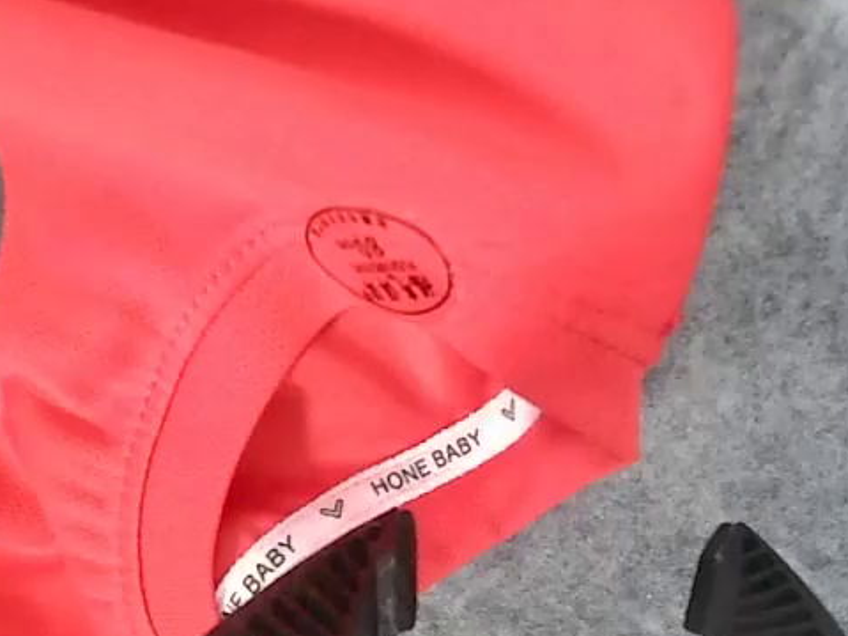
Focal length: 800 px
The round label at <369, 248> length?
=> 1.1in
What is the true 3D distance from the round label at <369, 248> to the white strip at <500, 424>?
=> 1.7in
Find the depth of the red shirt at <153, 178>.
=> 5.6in
